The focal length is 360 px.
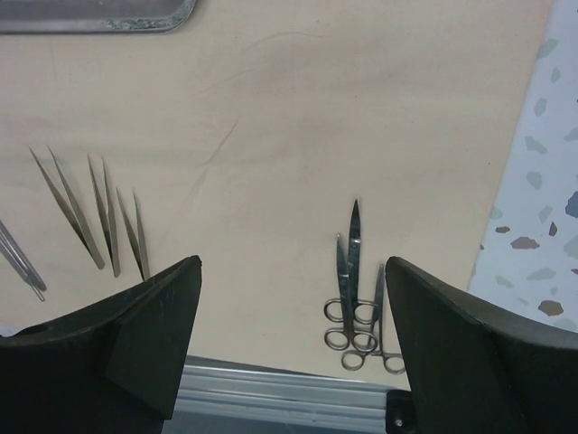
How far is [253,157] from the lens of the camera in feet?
0.93

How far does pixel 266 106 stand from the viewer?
262 millimetres

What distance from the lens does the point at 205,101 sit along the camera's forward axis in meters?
0.27

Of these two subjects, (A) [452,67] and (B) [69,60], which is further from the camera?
(B) [69,60]

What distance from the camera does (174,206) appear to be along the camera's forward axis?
12.53 inches

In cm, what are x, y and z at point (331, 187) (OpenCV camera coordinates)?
(2.8, -2.8, 28.4)

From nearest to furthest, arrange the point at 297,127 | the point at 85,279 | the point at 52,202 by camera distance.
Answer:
the point at 297,127, the point at 52,202, the point at 85,279

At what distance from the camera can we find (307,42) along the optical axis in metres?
0.24

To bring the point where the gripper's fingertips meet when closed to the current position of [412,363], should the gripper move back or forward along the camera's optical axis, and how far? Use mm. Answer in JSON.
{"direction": "back", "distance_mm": 34}

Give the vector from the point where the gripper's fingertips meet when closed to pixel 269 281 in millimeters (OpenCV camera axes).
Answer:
(-24, 38, 192)

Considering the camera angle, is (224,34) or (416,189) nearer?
(224,34)

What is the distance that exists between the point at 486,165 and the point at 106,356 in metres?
0.26

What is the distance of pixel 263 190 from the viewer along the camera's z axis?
29.5cm

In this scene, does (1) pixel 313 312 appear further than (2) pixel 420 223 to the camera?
Yes

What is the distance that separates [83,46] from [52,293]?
0.28m

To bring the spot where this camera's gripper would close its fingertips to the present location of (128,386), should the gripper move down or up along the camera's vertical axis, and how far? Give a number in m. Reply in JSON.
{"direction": "down", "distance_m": 0.021}

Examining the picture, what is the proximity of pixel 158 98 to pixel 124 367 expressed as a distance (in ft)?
0.79

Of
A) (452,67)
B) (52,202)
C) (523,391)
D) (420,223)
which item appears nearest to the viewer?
(523,391)

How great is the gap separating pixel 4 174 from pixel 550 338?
42.8cm

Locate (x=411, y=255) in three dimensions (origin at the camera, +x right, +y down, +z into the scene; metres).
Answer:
(0.098, 0.028, 0.301)

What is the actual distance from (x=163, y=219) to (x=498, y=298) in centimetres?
31.0

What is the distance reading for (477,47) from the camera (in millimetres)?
221

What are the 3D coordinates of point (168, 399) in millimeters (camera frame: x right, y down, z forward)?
(-40, 55, 110)

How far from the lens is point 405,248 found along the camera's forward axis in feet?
0.98

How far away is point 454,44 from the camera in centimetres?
22.3

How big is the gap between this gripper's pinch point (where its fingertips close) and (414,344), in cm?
5.7

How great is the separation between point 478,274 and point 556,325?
0.09 metres
